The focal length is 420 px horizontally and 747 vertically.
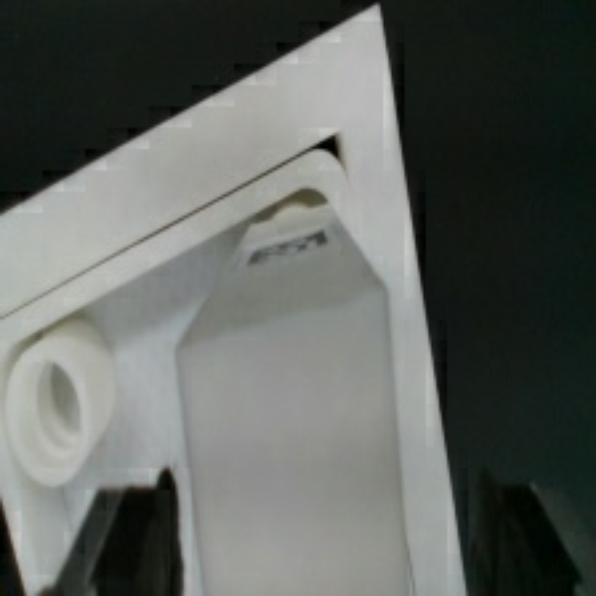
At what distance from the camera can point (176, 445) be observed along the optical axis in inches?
7.68

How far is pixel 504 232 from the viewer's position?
19.0 centimetres

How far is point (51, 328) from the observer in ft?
0.553

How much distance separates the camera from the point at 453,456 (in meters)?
0.200

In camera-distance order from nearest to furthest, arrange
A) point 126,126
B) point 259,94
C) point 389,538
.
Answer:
point 389,538
point 259,94
point 126,126

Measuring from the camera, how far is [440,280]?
0.627 ft

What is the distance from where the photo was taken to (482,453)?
201mm

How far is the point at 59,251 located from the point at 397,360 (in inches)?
5.25

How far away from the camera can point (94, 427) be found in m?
0.171

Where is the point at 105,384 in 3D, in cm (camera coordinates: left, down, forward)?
(8.4, 2.2, 17.9)

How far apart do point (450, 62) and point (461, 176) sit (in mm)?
28

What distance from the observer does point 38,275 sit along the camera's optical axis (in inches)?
6.40

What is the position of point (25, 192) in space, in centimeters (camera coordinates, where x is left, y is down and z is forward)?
(12.1, -2.5, 18.3)

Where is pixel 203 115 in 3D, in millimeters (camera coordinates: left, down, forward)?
(37, -37, 157)

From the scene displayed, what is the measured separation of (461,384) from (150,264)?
141 millimetres

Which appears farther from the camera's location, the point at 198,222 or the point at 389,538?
the point at 198,222

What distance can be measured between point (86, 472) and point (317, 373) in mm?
172

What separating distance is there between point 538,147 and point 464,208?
0.035 metres

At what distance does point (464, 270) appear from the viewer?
191 mm

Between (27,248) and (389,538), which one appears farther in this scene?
(27,248)

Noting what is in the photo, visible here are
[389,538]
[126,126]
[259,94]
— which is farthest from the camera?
[126,126]

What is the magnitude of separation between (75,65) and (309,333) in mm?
161
